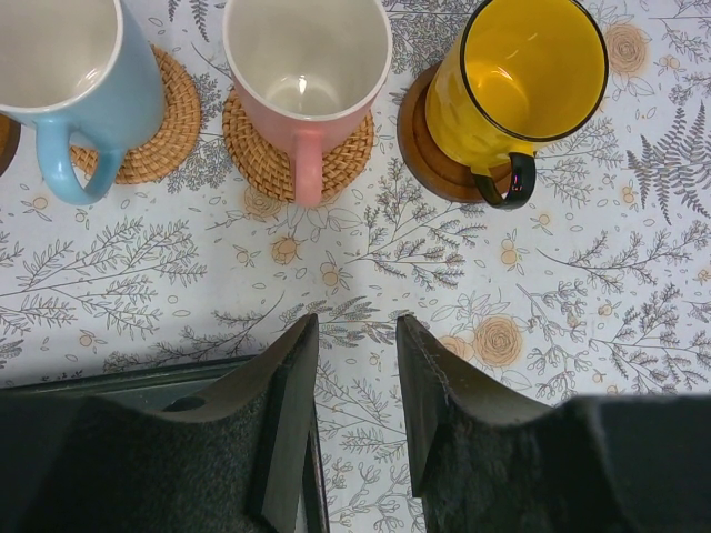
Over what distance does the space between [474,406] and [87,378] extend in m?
0.275

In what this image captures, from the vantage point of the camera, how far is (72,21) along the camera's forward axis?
24.4 centimetres

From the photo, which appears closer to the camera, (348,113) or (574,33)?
(348,113)

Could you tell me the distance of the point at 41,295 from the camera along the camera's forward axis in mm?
285

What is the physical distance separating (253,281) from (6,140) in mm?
180

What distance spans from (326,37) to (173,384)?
0.785 ft

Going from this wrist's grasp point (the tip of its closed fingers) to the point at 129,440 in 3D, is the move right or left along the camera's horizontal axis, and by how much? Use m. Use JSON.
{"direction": "left", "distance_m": 0.019}

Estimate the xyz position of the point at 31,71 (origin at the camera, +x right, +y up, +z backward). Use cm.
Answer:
(-18.3, 11.2, -24.0)

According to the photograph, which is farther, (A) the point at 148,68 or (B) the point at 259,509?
(A) the point at 148,68

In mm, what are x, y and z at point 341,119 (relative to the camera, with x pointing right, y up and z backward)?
(-9, 74, -212)

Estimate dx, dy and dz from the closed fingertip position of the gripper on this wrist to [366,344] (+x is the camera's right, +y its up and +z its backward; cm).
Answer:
(0.5, -3.5, -16.7)

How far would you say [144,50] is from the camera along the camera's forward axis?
222 mm

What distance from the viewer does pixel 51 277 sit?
287 mm

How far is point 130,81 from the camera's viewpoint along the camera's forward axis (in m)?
0.213

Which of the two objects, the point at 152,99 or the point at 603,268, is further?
the point at 603,268

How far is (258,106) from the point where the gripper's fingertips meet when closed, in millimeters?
125

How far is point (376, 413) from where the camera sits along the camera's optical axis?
31.6cm

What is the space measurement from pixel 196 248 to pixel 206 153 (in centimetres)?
6.7

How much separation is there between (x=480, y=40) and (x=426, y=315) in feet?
0.619

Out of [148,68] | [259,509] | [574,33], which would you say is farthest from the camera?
[574,33]

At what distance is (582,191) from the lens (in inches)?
13.63

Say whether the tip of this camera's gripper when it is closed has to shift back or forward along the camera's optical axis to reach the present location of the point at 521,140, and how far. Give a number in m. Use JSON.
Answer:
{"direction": "forward", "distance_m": 0.091}

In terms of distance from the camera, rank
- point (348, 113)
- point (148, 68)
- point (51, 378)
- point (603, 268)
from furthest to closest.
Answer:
point (603, 268) > point (51, 378) > point (148, 68) > point (348, 113)

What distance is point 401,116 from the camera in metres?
0.318

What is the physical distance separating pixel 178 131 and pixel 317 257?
127 mm

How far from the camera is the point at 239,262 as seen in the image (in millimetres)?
305

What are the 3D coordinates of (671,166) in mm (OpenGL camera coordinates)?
(261, 88, -359)
